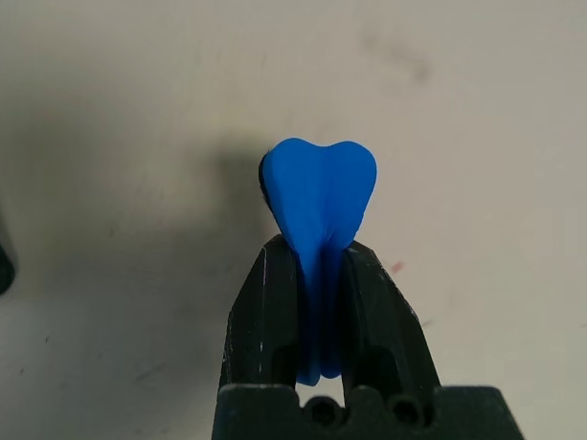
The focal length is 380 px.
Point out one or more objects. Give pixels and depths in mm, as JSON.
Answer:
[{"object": "eraser", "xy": [320, 198], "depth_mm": 108}]

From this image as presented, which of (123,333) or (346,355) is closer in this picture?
(346,355)

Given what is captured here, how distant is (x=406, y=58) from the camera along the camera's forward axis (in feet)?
0.553

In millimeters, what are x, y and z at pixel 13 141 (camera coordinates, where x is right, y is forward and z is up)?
(-115, 151, 33)

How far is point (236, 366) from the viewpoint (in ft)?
0.244

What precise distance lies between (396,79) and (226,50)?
0.247 ft

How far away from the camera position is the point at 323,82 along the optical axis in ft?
0.531

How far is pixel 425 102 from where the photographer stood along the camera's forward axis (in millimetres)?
166

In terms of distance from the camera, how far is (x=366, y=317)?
0.278ft

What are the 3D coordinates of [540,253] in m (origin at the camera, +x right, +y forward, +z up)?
(0.103, 0.159, -0.014)

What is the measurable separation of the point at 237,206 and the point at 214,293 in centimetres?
3.5

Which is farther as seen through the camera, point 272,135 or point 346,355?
point 272,135

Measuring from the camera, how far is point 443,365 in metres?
0.151

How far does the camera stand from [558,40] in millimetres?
176

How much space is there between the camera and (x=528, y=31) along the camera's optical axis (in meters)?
0.176

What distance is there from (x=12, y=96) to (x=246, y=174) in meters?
0.103

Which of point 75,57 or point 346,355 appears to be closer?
point 346,355

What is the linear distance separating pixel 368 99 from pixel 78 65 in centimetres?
12.4
